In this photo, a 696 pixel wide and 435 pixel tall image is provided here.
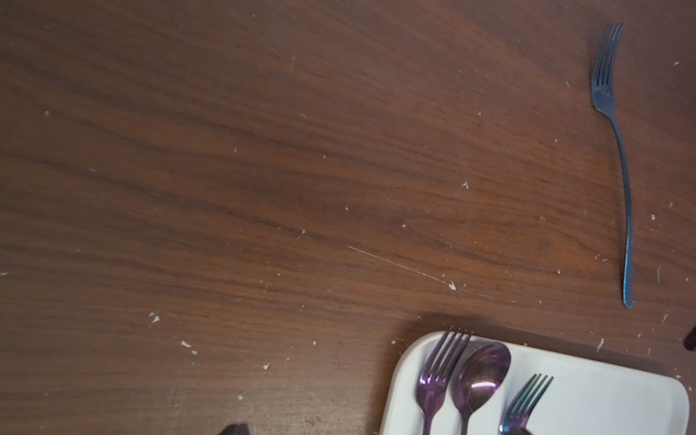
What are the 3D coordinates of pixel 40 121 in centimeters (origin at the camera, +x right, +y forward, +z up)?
(-15.1, 17.2, 4.3)

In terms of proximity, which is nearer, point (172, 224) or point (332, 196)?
point (172, 224)

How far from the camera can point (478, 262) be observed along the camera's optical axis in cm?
23.5

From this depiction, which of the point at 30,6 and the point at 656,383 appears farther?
the point at 656,383

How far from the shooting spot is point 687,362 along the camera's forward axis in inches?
11.86

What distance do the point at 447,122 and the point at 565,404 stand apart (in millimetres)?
246

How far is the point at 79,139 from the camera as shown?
17.5 cm

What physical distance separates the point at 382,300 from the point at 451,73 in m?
0.172

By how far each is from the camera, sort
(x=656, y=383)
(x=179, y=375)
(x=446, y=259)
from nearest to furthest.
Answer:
(x=179, y=375)
(x=446, y=259)
(x=656, y=383)

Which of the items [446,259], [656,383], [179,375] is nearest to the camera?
[179,375]

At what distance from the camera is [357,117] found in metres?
0.219

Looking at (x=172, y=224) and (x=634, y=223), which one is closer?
(x=172, y=224)

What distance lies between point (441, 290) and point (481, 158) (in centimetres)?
10.5

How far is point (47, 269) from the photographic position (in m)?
0.165

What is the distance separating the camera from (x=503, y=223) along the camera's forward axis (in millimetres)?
246

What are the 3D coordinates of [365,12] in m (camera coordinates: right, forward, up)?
(0.014, 0.229, 0.132)

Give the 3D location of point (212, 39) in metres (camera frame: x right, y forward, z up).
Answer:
(-0.077, 0.199, 0.096)

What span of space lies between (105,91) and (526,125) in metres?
0.293

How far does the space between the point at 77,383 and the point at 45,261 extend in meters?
0.060

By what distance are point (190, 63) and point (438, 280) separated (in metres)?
0.203

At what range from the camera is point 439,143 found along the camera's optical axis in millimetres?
236

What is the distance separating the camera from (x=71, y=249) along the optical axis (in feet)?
0.552

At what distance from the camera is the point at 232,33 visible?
202 millimetres
